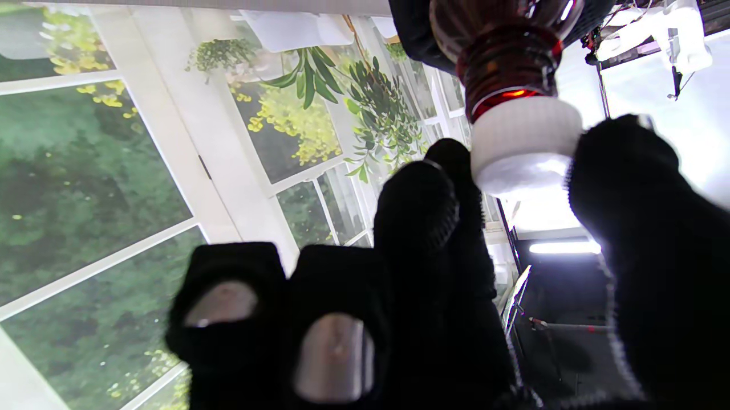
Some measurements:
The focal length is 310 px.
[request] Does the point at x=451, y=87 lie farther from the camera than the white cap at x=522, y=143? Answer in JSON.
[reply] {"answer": true}
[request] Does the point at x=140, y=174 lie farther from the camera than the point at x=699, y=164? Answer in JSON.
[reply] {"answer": false}
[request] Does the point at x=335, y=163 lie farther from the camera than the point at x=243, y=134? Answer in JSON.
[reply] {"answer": true}
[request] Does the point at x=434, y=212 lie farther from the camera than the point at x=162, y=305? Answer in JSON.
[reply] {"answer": false}
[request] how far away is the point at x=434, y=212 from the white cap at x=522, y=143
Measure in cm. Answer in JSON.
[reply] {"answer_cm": 2.9}
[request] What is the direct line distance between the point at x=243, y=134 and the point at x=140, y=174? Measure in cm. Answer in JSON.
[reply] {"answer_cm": 15.8}
